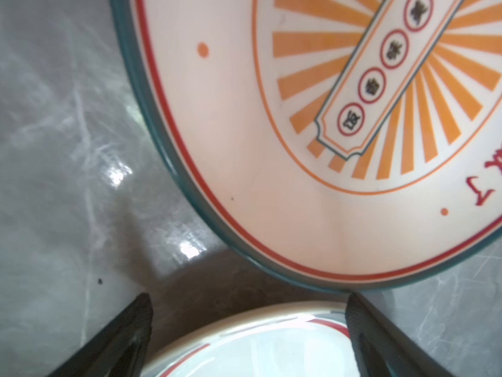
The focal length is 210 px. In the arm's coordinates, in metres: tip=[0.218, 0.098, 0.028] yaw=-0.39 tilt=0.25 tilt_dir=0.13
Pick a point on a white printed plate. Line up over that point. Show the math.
White printed plate: at (356, 135)
Where the gripper would land: (245, 277)
Offset right in the picture ≈ 0.048 m
Offset up in the picture ≈ 0.068 m
Picture right, in the arm's axes = (cos(yaw), sin(yaw)) = (cos(-0.39), sin(-0.39)) = (0.925, -0.380)
Picture up, in the arm's axes = (-sin(yaw), cos(yaw)) = (0.380, 0.925)
Move = offset right * picture right + offset up * picture up = 0.048 * (0.925, -0.380) + 0.068 * (0.380, 0.925) = (0.070, 0.045) m
New position = tip + move = (0.218, 0.098) + (0.070, 0.045) = (0.288, 0.143) m
Length of the move = sqrt(0.070^2 + 0.045^2) = 0.083 m
Lined up to begin with (within 0.02 m)? 0.083 >= 0.02, so no
